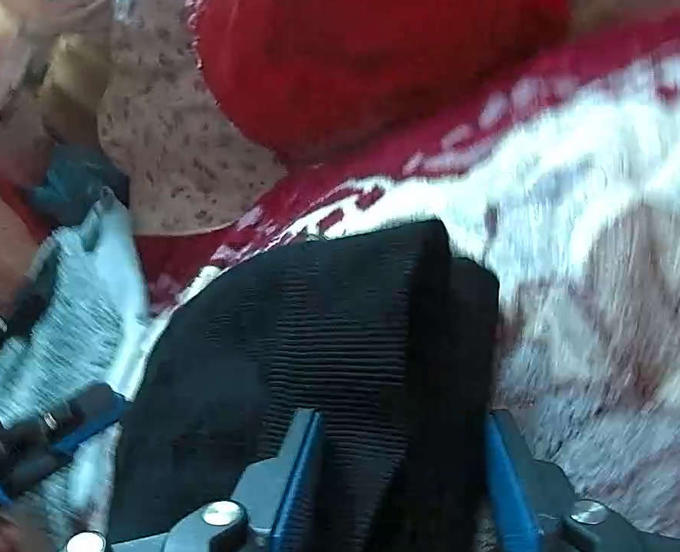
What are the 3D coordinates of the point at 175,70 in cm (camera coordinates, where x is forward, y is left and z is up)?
(74.2, 29.7, 36.2)

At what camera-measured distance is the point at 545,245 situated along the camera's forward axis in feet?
0.475

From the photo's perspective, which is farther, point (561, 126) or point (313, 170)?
point (313, 170)

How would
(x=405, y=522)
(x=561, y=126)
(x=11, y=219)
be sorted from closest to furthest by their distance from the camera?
(x=405, y=522) < (x=561, y=126) < (x=11, y=219)

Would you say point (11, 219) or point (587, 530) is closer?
point (587, 530)

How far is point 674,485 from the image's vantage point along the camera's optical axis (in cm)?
7.4

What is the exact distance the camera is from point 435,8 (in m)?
0.333

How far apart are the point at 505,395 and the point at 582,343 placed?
27mm

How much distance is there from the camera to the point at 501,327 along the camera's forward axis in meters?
0.141

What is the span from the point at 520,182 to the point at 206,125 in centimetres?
62.7

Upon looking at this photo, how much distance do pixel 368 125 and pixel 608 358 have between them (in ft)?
1.162

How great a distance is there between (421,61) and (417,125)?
9.1cm

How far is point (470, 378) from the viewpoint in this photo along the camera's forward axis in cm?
12.4

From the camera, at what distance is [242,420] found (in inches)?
5.29

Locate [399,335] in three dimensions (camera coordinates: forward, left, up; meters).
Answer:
(0.111, -0.014, -0.014)

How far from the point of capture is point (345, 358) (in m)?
0.117

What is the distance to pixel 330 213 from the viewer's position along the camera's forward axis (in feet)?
1.014

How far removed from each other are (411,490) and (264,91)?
1.420 ft

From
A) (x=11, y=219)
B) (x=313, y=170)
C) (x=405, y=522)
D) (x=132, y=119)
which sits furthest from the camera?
(x=11, y=219)

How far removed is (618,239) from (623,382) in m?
0.048

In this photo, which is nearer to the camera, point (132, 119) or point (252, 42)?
point (252, 42)

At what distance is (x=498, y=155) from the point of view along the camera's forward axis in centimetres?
20.5

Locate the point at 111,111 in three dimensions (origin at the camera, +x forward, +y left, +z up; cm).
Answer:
(88.7, 49.9, 35.3)
